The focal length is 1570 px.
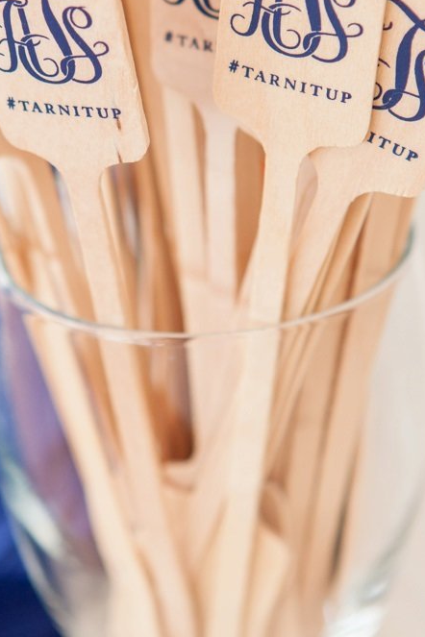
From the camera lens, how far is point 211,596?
0.37 metres

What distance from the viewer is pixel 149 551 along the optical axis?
361 mm

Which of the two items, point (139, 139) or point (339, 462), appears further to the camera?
point (339, 462)

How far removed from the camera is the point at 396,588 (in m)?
0.50

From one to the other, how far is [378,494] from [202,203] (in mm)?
91

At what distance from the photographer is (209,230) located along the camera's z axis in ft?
1.09

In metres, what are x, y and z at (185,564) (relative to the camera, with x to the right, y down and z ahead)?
(-0.01, 0.06, 0.37)

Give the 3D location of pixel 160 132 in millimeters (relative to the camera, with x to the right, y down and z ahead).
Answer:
(-11, -41, 341)

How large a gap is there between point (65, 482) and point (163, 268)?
0.21 feet

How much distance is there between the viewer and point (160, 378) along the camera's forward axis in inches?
13.9

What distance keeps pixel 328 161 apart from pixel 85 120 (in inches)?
1.9

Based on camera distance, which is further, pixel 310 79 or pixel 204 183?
pixel 204 183

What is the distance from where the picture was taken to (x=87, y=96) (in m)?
0.29

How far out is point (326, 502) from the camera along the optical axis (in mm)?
368

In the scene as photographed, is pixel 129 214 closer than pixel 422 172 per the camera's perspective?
No

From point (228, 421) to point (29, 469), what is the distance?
0.23 ft

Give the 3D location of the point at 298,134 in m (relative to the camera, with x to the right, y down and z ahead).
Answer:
(0.02, -0.03, 0.29)

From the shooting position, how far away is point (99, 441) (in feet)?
1.17

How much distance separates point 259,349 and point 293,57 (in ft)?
0.22

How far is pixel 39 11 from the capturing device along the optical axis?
0.92 ft

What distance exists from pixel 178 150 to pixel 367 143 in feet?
0.17
